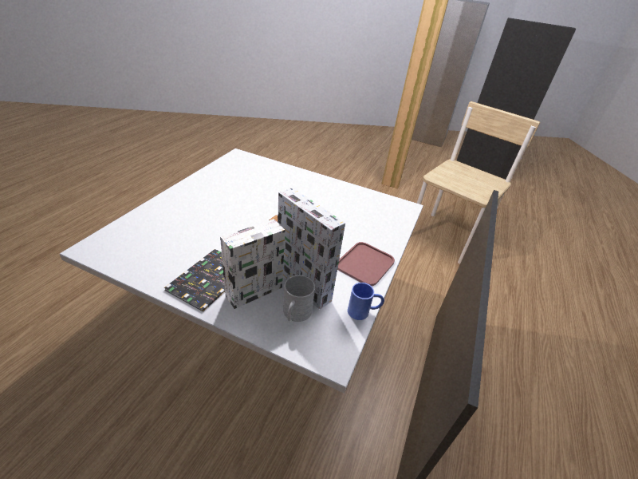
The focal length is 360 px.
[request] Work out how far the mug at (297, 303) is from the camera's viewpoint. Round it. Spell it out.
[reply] One hundred centimetres
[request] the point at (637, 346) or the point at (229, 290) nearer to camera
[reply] The point at (229, 290)
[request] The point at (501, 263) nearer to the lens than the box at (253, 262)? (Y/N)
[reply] N
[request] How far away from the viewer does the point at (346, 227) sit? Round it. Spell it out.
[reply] One hundred forty-four centimetres
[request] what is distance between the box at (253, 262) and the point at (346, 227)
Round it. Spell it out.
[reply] Fifty-four centimetres
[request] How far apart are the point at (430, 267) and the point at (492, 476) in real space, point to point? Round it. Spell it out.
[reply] One hundred seventeen centimetres
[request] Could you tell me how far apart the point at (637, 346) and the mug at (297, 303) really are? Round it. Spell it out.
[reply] Two hundred four centimetres
